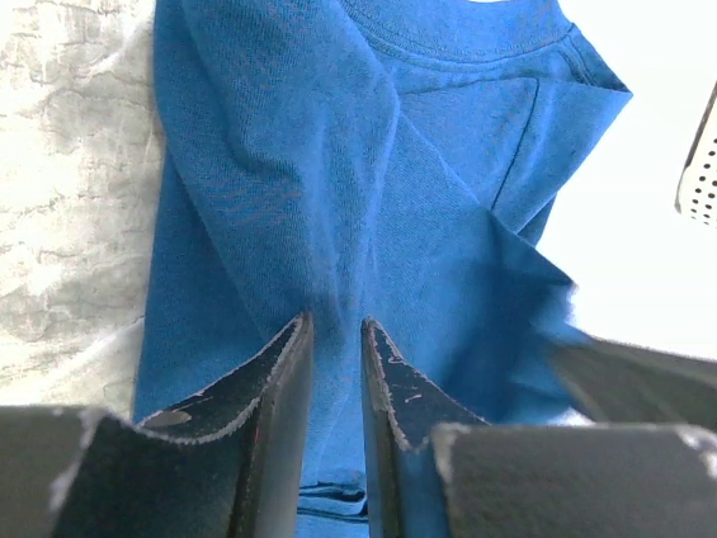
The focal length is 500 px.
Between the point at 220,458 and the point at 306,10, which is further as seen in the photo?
the point at 306,10

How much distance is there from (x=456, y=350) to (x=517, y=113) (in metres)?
0.118

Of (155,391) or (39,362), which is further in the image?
(155,391)

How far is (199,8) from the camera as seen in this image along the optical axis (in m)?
0.117

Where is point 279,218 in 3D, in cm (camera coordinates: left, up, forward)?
(2.2, 1.4, 13.9)

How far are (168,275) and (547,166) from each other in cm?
18.1

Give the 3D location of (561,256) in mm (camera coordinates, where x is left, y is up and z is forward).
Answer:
(-140, 8, 343)

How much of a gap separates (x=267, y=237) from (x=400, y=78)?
0.085 meters

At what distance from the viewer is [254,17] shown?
121 mm

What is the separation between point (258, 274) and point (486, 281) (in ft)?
0.458

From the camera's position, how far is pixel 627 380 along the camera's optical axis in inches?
6.71

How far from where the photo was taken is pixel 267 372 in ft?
0.322

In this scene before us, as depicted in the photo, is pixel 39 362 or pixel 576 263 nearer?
pixel 39 362

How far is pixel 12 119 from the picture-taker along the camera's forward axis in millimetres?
112

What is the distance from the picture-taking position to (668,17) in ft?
1.048

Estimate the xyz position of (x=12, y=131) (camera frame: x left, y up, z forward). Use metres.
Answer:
(0.080, 0.032, 0.112)

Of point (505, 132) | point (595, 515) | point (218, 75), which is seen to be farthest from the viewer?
point (505, 132)

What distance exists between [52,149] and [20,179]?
0.40 inches

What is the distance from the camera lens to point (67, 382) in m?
0.142

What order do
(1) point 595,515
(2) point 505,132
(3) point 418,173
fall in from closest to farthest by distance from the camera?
(1) point 595,515 < (3) point 418,173 < (2) point 505,132

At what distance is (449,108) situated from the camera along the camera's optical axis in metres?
0.203

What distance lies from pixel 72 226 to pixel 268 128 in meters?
0.057

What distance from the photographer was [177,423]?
71mm
